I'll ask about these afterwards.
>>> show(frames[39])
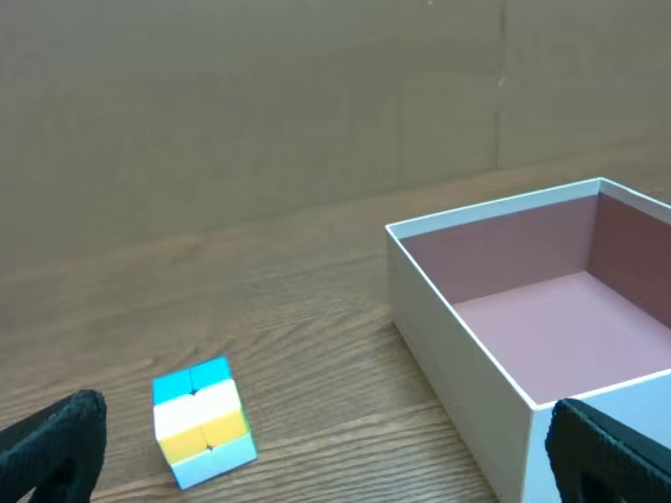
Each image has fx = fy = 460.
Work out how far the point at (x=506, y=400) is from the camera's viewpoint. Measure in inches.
about 8 inches
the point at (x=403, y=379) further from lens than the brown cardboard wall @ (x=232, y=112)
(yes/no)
no
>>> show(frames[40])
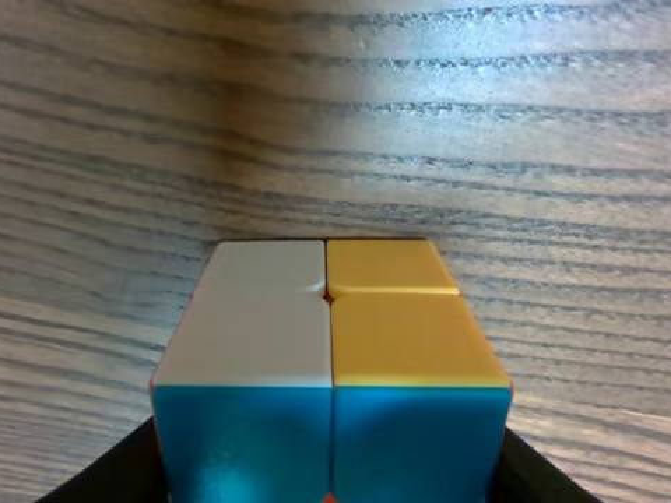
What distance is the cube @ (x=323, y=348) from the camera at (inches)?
about 3 inches
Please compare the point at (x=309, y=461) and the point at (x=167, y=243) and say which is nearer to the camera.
the point at (x=309, y=461)
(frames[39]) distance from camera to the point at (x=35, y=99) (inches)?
about 20 inches
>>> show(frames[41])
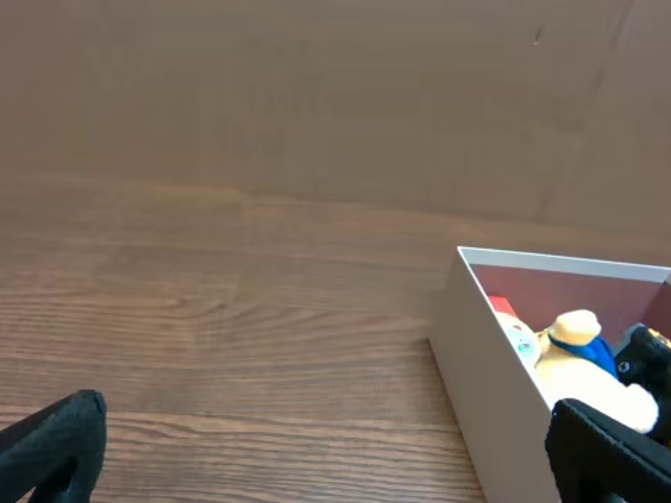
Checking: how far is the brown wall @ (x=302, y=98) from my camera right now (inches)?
about 22 inches
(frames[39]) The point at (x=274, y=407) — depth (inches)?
about 13 inches
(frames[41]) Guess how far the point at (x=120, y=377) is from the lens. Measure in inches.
about 12 inches
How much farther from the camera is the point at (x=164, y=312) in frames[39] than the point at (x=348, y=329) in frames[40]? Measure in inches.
15 inches
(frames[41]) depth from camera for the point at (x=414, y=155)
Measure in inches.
about 24 inches
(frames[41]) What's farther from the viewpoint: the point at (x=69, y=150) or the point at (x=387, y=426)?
the point at (x=69, y=150)
